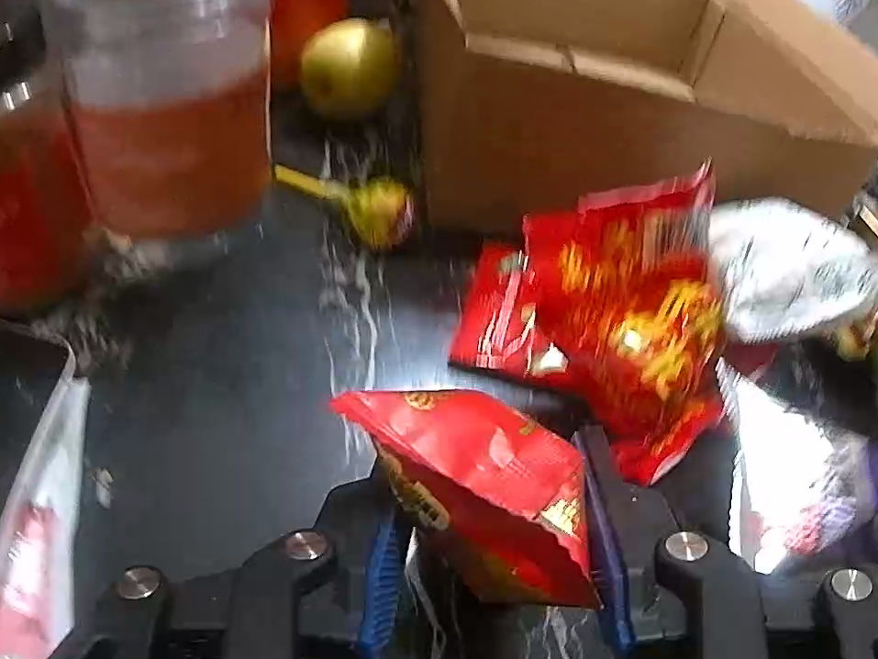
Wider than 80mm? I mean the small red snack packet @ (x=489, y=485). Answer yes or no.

No.

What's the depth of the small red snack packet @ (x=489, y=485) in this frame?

91mm.

